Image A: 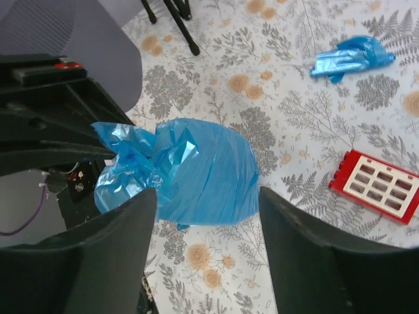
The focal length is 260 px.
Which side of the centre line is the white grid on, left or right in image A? right
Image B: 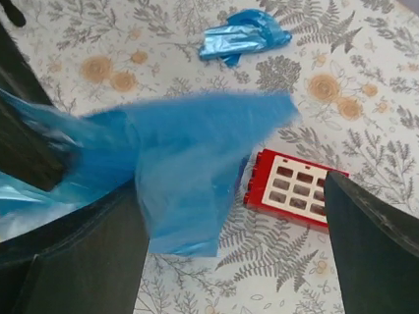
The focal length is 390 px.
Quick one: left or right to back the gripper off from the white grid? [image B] left
